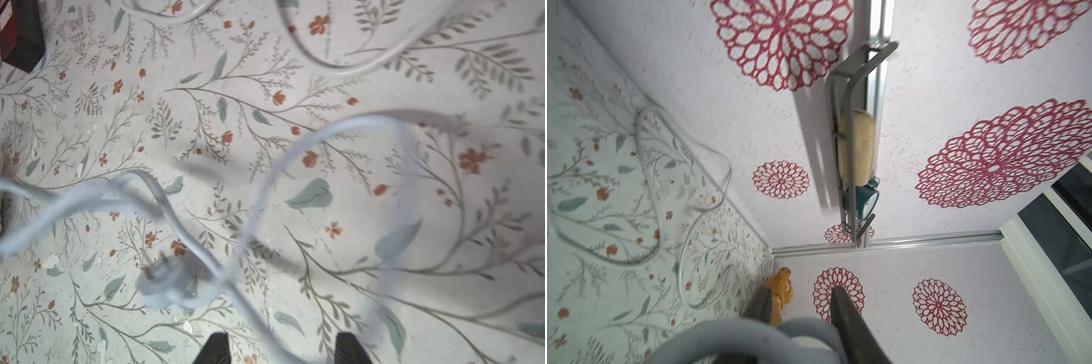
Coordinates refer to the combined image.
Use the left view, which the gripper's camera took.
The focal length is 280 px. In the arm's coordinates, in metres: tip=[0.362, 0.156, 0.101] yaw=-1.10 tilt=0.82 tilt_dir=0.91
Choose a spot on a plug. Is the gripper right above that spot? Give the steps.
Plug: at (165, 281)
Where the gripper would land: (344, 314)
Gap right in the picture ≈ -0.136 m
Gap up in the picture ≈ 0.015 m
Picture right, in the arm's axes = (cos(yaw), sin(yaw)) = (cos(-1.10), sin(-1.10)) = (0.454, -0.891)
Picture up, in the arm's axes = (-sin(yaw), cos(yaw)) = (0.891, 0.454)
Move = gap right · picture right + gap up · picture up = -0.136 · (0.454, -0.891) + 0.015 · (0.891, 0.454) = (-0.048, 0.128) m
Goal = tip + move = (0.362, 0.156) + (-0.048, 0.128) = (0.314, 0.284) m
Length of the move = √((-0.048)² + 0.128²) = 0.137 m
Lined up (within 0.02 m)? 0.137 ≥ 0.02, so no
